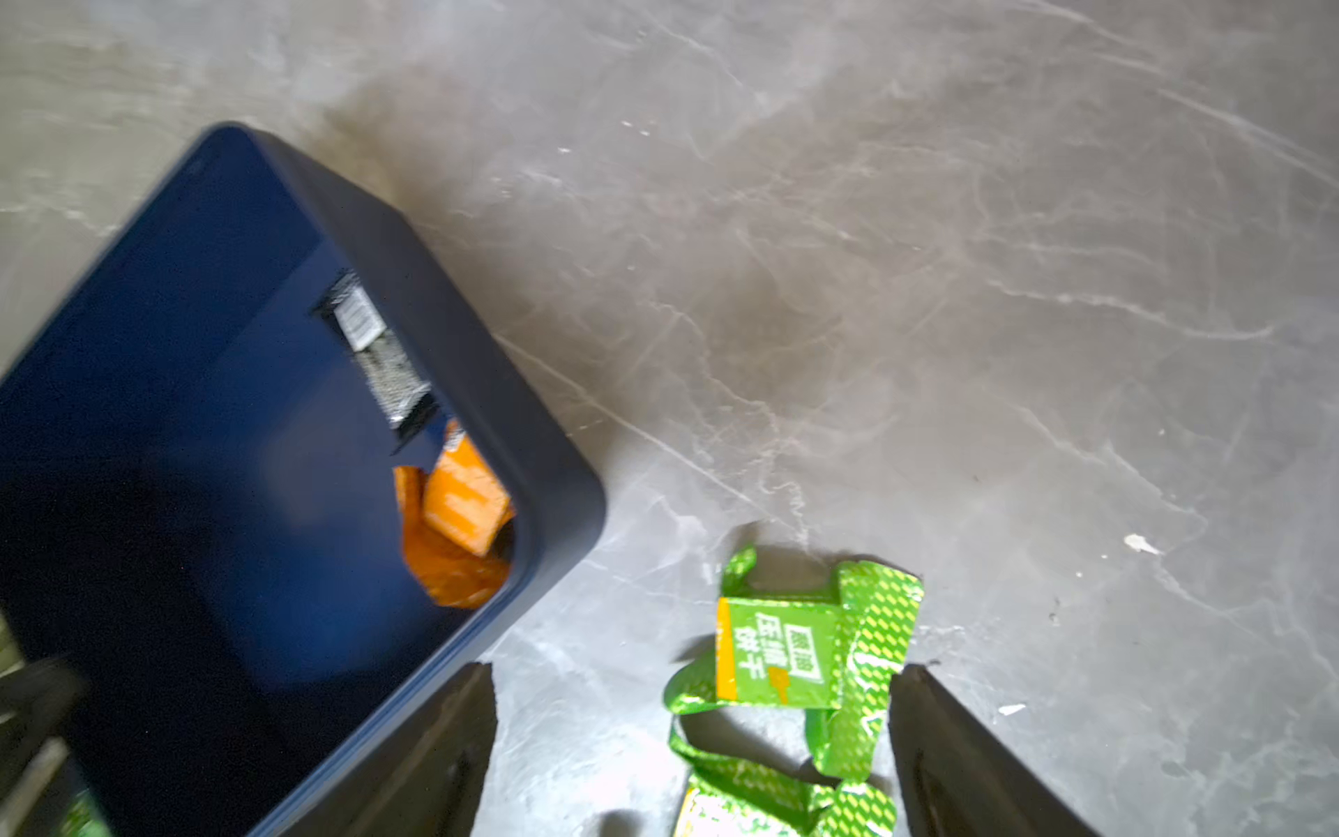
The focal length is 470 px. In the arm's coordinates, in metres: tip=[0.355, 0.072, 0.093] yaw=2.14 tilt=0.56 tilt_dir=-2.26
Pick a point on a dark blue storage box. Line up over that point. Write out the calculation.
Dark blue storage box: pixel (202, 568)
Spot straight below the gripper: (720, 585)
Error right in the picture ≈ -0.251 m
Error up in the picture ≈ -0.009 m (as if seen from straight overhead; perspective puts the point's pixel above the landing spot)
Picture right, in the arm's axes = (cos(yaw), sin(yaw)) = (cos(2.14), sin(2.14)) = (-0.539, 0.842)
Picture up, in the arm's axes = (-sin(yaw), cos(yaw)) = (-0.842, -0.539)
Move = error right × picture right + error up × picture up = -0.251 × (-0.539, 0.842) + (-0.009) × (-0.842, -0.539) = (0.143, -0.206) m
New position = tip + move = (0.355, 0.072) + (0.143, -0.206) = (0.498, -0.134) m
Distance to move = √(0.143² + (-0.206)²) = 0.251 m
Lined up before the move (within 0.02 m)? 0.251 ≥ 0.02, so no
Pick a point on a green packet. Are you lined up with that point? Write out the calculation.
Green packet: pixel (811, 652)
Spot straight below the gripper: (720, 585)
Error right in the picture ≈ 0.031 m
Error up in the picture ≈ -0.019 m
Picture right, in the arm's axes = (cos(yaw), sin(yaw)) = (cos(2.14), sin(2.14)) = (-0.539, 0.842)
Picture up, in the arm's axes = (-sin(yaw), cos(yaw)) = (-0.842, -0.539)
Move = error right × picture right + error up × picture up = 0.031 × (-0.539, 0.842) + (-0.019) × (-0.842, -0.539) = (-0.001, 0.036) m
New position = tip + move = (0.355, 0.072) + (-0.001, 0.036) = (0.354, 0.108) m
Distance to move = √((-0.001)² + 0.036²) = 0.036 m
Lined up (within 0.02 m)? 0.036 ≥ 0.02, so no
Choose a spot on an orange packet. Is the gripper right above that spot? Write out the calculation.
Orange packet: pixel (467, 503)
Spot straight below the gripper: (720, 585)
Error right in the picture ≈ -0.094 m
Error up in the picture ≈ 0.026 m
Picture right, in the arm's axes = (cos(yaw), sin(yaw)) = (cos(2.14), sin(2.14)) = (-0.539, 0.842)
Picture up, in the arm's axes = (-sin(yaw), cos(yaw)) = (-0.842, -0.539)
Move = error right × picture right + error up × picture up = -0.094 × (-0.539, 0.842) + 0.026 × (-0.842, -0.539) = (0.029, -0.093) m
New position = tip + move = (0.355, 0.072) + (0.029, -0.093) = (0.384, -0.021) m
Distance to move = √(0.029² + (-0.093)²) = 0.097 m
Lined up (within 0.02 m)? 0.097 ≥ 0.02, so no
